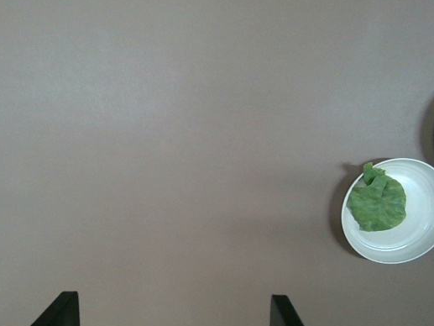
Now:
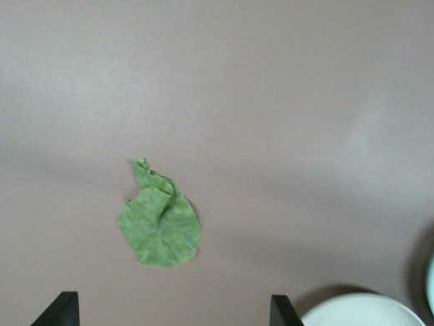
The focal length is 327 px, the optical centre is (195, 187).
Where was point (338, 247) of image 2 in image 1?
[366, 131]
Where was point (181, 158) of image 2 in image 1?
[241, 88]
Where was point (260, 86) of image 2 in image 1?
[289, 23]
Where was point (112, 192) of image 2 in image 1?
[195, 124]
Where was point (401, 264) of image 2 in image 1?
[414, 135]
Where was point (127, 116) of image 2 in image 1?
[196, 65]
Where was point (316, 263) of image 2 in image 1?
[351, 147]
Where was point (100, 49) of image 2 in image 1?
[169, 21]
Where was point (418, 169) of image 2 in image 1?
[414, 61]
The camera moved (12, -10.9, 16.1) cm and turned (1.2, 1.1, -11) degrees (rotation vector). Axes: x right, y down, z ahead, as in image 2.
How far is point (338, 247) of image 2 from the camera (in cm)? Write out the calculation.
Same point in image 1: (366, 131)
Lens distortion: small
With the camera's turn undone = (366, 131) rotated by (-1.2, -1.1, 11) degrees = (365, 171)
Shift in y = 171 − 247 = -76 px
Pixels from centre = 171 − 187 = -16 px
Depth = (focal length × move down − pixels from centre × move ahead) ÷ shift = (327 × (-10.9) − (-16) × 16.1) ÷ (-76) = (-3564.3 − (-257.6)) ÷ (-76) = -3306.7 ÷ (-76) = 43.5 cm
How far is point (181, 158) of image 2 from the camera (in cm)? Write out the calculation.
Same point in image 1: (241, 88)
Lens distortion: small
With the camera's turn undone = (241, 88) rotated by (-1.2, -1.1, 11) degrees = (252, 106)
Shift in x = 252 − 181 = 71 px
Pixels from centre = 252 − 195 = 57 px
Depth = (focal length × move right − pixels from centre × move ahead) ÷ shift = (327 × 12 − 57 × 16.1) ÷ 71 = (3924 − 917.7) ÷ 71 = 3006.3 ÷ 71 = 42.3 cm
